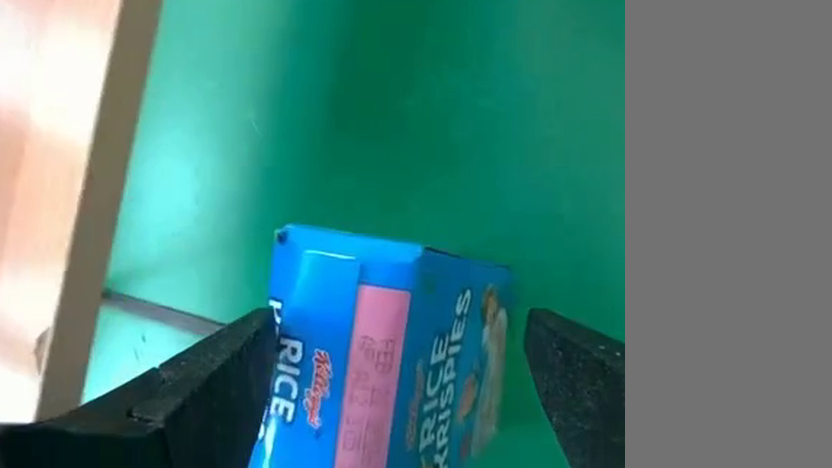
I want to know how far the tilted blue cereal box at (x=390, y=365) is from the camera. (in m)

0.098

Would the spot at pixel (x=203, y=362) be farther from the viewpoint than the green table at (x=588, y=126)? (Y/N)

N

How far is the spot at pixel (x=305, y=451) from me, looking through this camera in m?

0.103

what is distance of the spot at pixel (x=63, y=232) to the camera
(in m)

0.123

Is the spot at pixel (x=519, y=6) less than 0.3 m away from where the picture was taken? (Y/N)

Y

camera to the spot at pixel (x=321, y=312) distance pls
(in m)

0.103

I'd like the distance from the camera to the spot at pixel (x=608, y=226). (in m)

0.183

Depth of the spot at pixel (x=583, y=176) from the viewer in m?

0.191

